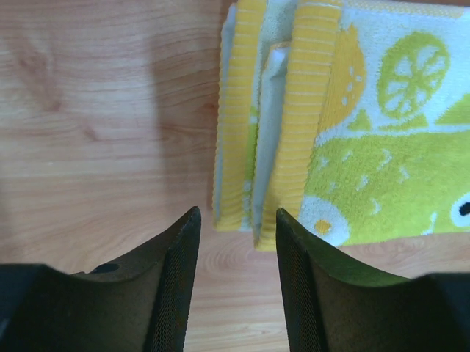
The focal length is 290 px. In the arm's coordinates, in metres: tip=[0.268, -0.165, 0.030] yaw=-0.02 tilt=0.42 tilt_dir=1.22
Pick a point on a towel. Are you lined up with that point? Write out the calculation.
Towel: pixel (372, 160)
Spot straight below the gripper: (235, 208)
Error right in the picture ~ 0.069 m
Error up in the picture ~ 0.028 m
Picture right, in the arm's axes = (cos(yaw), sin(yaw)) = (cos(-0.02), sin(-0.02)) = (1.000, -0.020)
Picture up, in the arm's axes = (-sin(yaw), cos(yaw)) = (0.020, 1.000)
Move = error right * picture right + error up * picture up = 0.069 * (1.000, -0.020) + 0.028 * (0.020, 1.000) = (0.070, 0.027) m
Goal = tip + move = (0.268, -0.165) + (0.070, 0.027) = (0.338, -0.138) m
Length of the move = sqrt(0.070**2 + 0.027**2) = 0.075 m
Lined up (within 0.02 m)? 0.075 >= 0.02, so no
